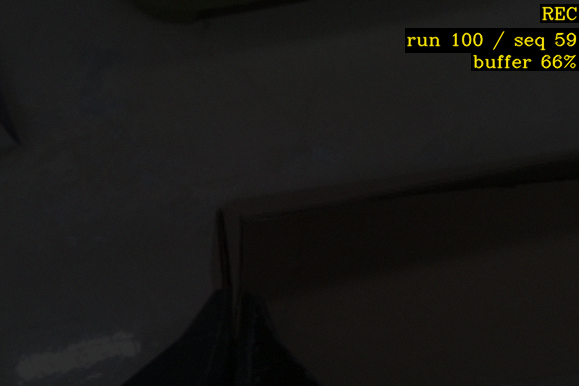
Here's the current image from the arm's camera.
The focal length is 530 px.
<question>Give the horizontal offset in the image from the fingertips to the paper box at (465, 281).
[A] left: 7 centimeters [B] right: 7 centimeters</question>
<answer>[B]</answer>
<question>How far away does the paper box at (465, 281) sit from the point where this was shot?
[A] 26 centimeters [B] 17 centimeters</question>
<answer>[B]</answer>
